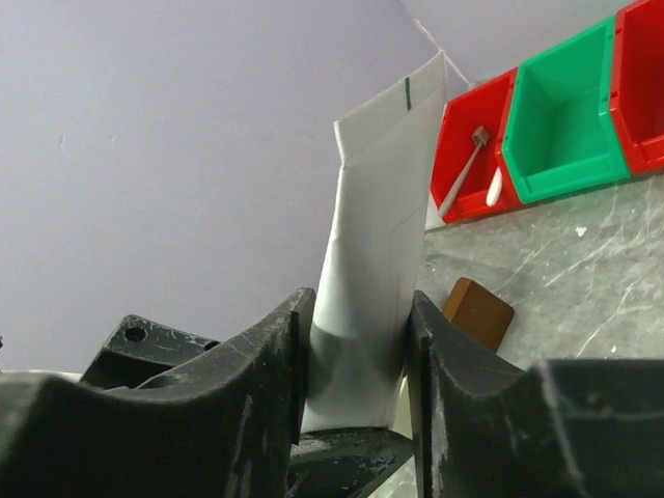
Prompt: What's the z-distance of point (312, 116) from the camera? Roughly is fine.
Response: Around 27 in

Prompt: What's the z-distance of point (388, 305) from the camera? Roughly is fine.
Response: Around 5 in

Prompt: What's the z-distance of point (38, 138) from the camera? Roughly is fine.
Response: Around 21 in

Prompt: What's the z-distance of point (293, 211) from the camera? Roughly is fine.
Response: Around 27 in

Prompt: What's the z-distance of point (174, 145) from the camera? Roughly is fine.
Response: Around 24 in

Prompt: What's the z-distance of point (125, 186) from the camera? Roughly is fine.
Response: Around 23 in

